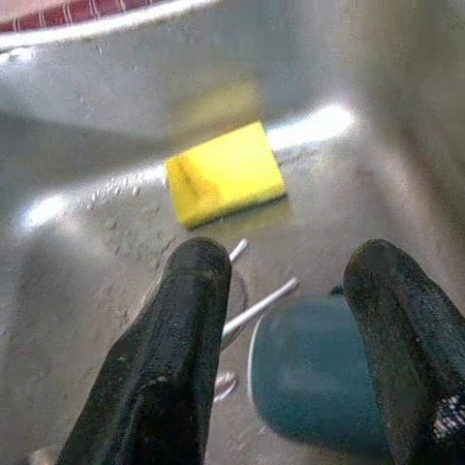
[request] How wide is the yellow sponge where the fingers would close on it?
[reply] 0.090 meters
